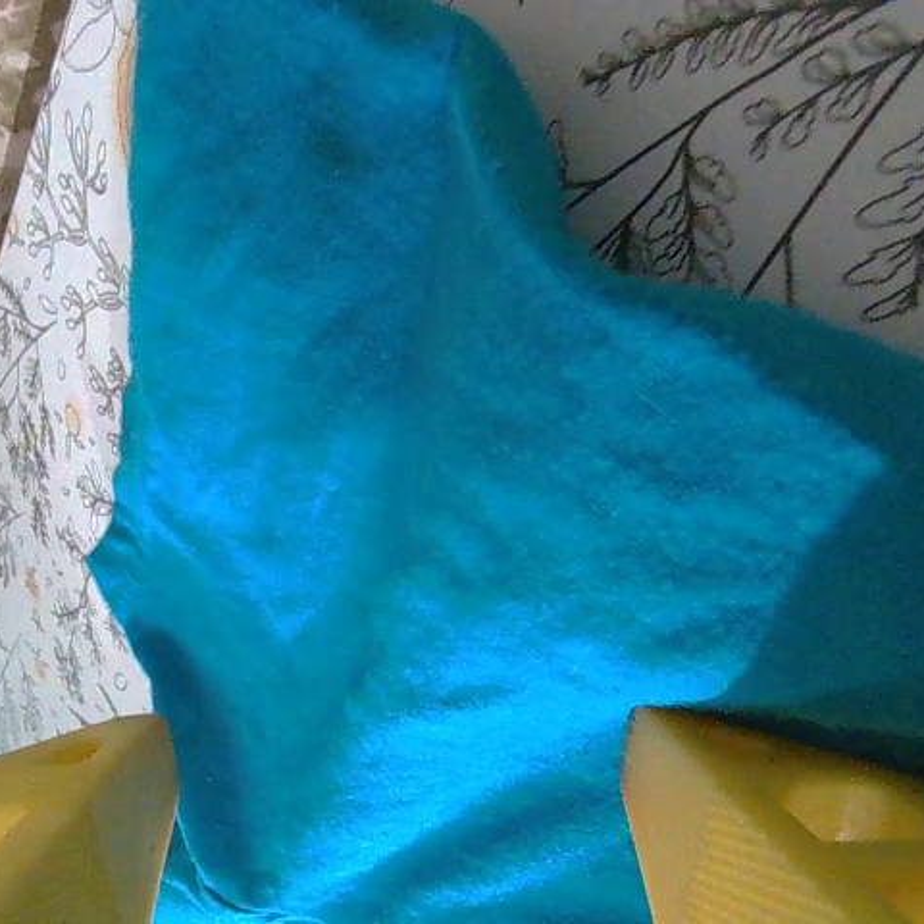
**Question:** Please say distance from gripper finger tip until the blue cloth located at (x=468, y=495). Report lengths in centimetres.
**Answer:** 3 cm in a straight line.

